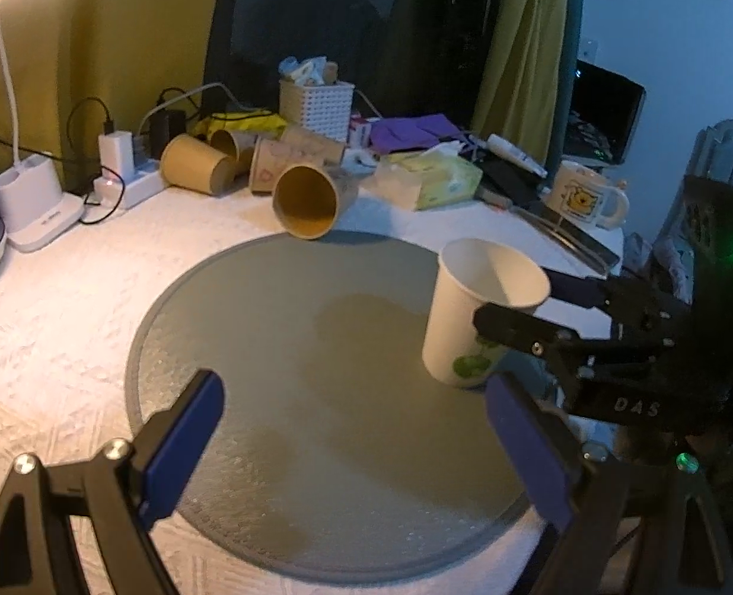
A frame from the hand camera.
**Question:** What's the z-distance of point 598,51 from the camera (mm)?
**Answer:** Roughly 1331 millimeters from the viewpoint.

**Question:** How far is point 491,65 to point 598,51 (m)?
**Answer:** I'd say 1.137 meters.

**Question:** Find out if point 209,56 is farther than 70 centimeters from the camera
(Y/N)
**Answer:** N

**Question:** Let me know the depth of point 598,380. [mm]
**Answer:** 119 millimeters, roughly.

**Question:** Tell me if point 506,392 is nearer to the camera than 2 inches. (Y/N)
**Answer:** N

